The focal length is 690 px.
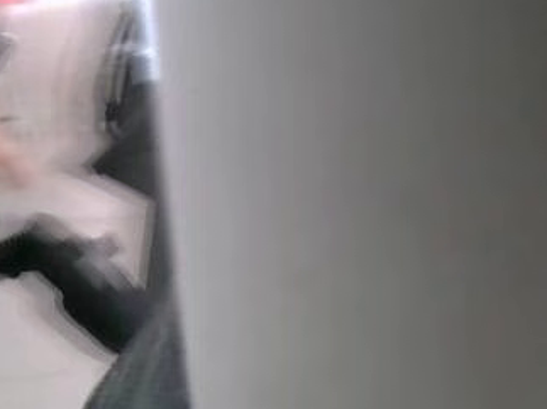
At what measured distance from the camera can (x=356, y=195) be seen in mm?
48

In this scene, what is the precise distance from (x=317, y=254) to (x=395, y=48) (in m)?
0.017

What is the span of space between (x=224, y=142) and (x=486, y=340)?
0.025 m

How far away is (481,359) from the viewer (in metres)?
0.053

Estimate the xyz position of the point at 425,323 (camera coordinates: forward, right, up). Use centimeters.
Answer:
(5.2, 1.2, -0.9)

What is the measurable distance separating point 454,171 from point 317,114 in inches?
0.40

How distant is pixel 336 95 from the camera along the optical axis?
4.6 centimetres

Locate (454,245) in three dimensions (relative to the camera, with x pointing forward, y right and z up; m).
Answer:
(0.049, 0.013, -0.003)

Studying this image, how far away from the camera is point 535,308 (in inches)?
1.98

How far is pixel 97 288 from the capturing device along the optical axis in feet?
0.771

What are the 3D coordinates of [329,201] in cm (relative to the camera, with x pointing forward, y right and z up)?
(4.9, 0.4, 0.0)

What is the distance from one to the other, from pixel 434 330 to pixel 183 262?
22 mm

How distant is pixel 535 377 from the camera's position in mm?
53

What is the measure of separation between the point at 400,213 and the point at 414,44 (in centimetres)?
1.2

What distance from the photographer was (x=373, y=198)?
1.90 inches

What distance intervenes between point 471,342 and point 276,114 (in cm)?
2.3

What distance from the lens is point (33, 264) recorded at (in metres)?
0.233

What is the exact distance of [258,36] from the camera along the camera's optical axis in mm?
46
